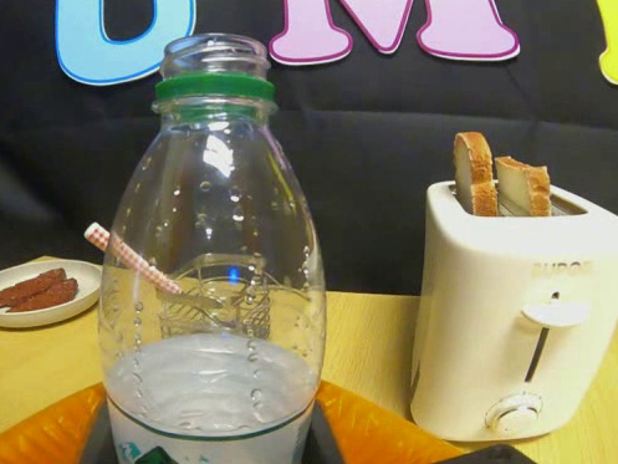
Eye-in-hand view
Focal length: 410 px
[request] Report the depth value at the checked straw. Give it in m.
[reply] About 0.093 m
[request] Depth to the white toaster at (517, 311), please. Give it in m.
[reply] About 0.185 m
[request] how far is it pixel (29, 6) to pixel (550, 264)
Give it in m.
[reply] About 0.933 m
[request] Camera-to-pixel (382, 310) range? Give it in m.
[reply] About 0.429 m
